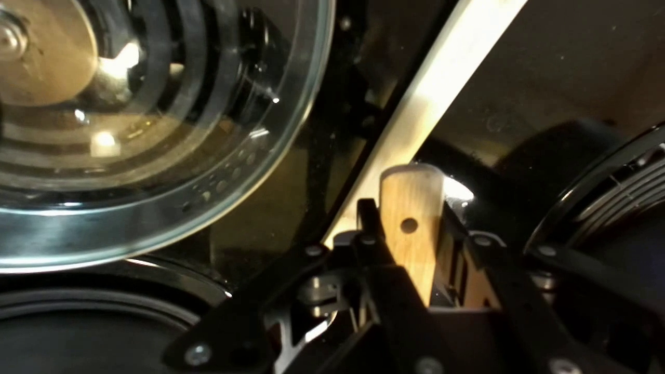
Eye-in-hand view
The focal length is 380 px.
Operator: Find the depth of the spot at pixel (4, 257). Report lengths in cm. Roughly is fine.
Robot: 15 centimeters
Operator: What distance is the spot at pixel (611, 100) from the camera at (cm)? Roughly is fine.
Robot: 23 centimeters
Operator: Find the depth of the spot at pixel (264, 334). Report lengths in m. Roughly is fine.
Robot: 0.09 meters
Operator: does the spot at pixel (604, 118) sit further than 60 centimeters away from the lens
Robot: nope
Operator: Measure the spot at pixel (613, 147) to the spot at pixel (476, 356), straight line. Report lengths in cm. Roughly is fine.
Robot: 25 centimeters
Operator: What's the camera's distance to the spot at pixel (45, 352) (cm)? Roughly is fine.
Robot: 19 centimeters
